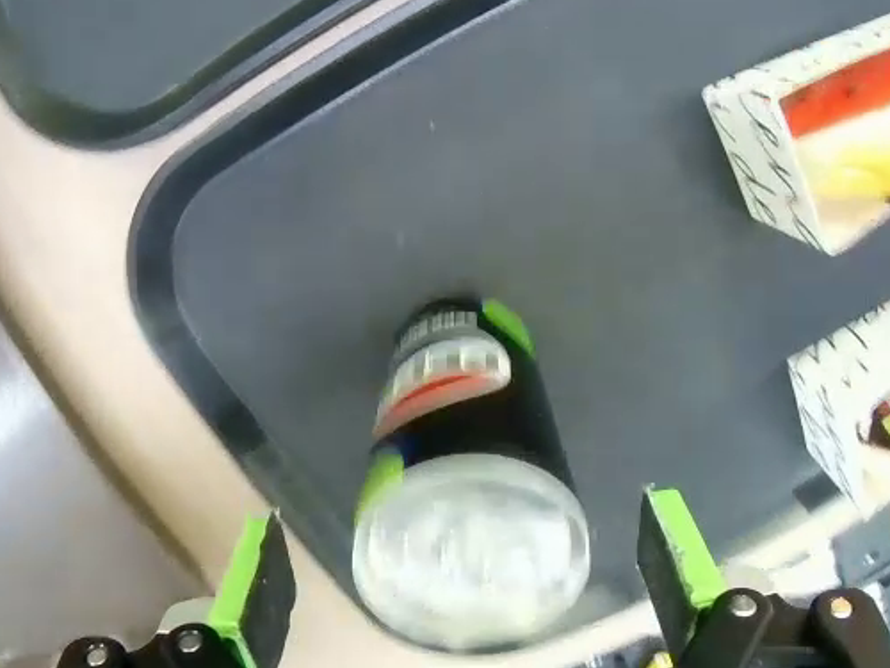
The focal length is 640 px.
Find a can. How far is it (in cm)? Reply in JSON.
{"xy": [472, 529], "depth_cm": 12.9}
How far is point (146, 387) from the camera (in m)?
0.245
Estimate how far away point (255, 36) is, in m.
0.193
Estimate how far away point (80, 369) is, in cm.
24.1
